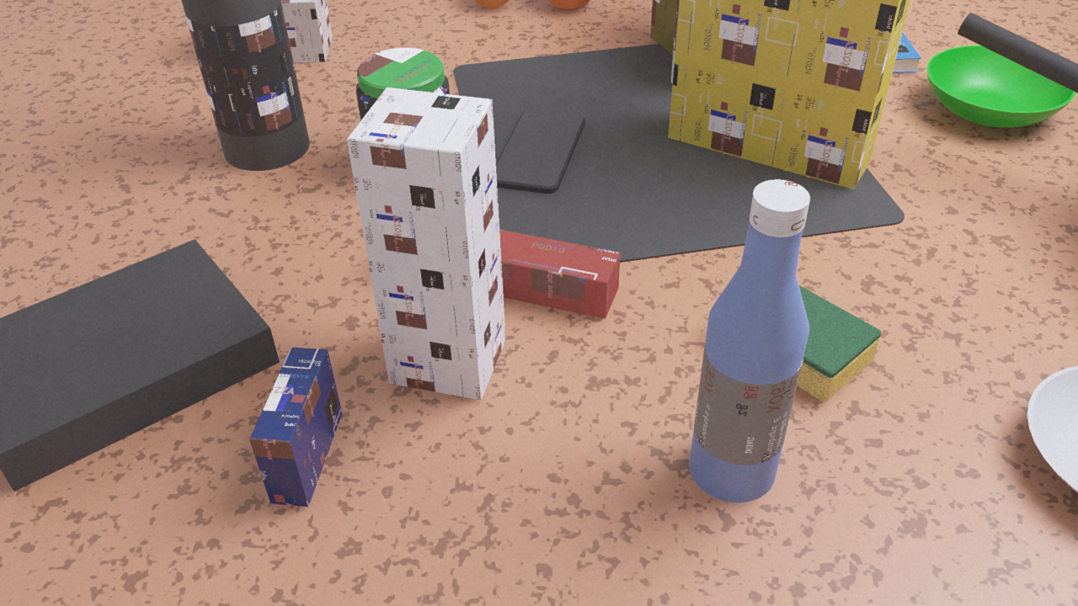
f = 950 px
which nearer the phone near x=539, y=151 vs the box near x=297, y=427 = The box.
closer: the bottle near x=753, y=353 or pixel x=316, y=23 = The bottle near x=753, y=353.
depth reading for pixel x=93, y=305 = 75.2 centimeters.
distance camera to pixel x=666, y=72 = 109.9 centimeters.
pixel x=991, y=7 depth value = 122.0 centimeters.
